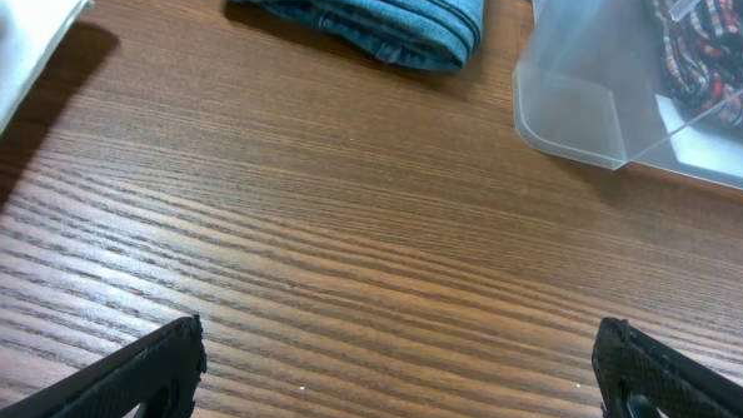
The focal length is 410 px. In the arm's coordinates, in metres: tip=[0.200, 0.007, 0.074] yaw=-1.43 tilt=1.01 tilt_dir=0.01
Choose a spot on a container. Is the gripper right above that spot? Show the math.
Container: at (657, 74)
Where the gripper would land: (352, 380)
Offset right in the image: about 0.132 m
Offset up in the image: about 0.135 m
Image right, in the arm's axes = (cos(yaw), sin(yaw)) = (cos(-1.43), sin(-1.43)) = (0.140, -0.990)
Image up, in the arm's axes = (-sin(yaw), cos(yaw)) = (0.990, 0.140)
Move = offset right * image right + offset up * image up = 0.132 * (0.140, -0.990) + 0.135 * (0.990, 0.140) = (0.152, -0.112) m
New position = tip + move = (0.200, 0.007) + (0.152, -0.112) = (0.352, -0.105) m
Distance to move = sqrt(0.152^2 + (-0.112)^2) = 0.189 m
Lined up (within 0.02 m)? 0.189 >= 0.02, so no
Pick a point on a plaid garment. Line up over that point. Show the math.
Plaid garment: at (713, 63)
Where the gripper would land: (352, 380)
Offset right in the image: about 0.148 m
Offset up in the image: about 0.130 m
Image right, in the arm's axes = (cos(yaw), sin(yaw)) = (cos(-1.43), sin(-1.43)) = (0.140, -0.990)
Image up, in the arm's axes = (-sin(yaw), cos(yaw)) = (0.990, 0.140)
Move = offset right * image right + offset up * image up = 0.148 * (0.140, -0.990) + 0.130 * (0.990, 0.140) = (0.149, -0.128) m
New position = tip + move = (0.200, 0.007) + (0.149, -0.128) = (0.349, -0.121) m
Distance to move = sqrt(0.149^2 + (-0.128)^2) = 0.196 m
Lined up before the move (within 0.02 m)? 0.196 >= 0.02, so no
